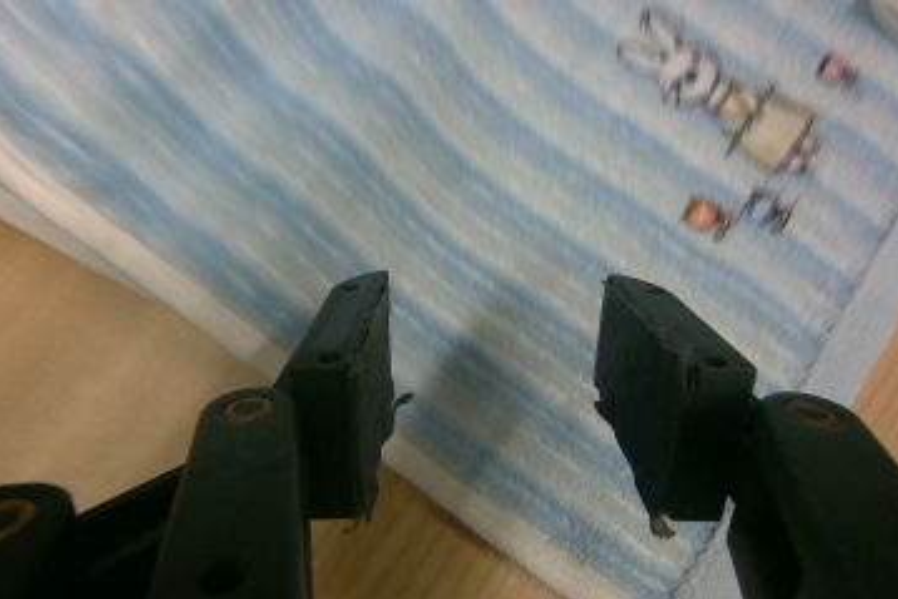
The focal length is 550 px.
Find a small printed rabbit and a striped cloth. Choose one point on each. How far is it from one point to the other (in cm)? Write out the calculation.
Small printed rabbit: at (766, 124), depth ≈ 15.2 cm
Striped cloth: at (252, 149), depth ≈ 14.4 cm
Gap across the image ≈ 14.2 cm
Depth gap = 15.2 - 14.4 = 0.8 cm
Total distance = √(gap across the image² + depth gap²) = √(14.2² + 0.8²) = 14.2 cm
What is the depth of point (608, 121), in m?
0.150
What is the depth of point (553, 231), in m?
0.144
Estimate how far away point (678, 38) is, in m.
0.155
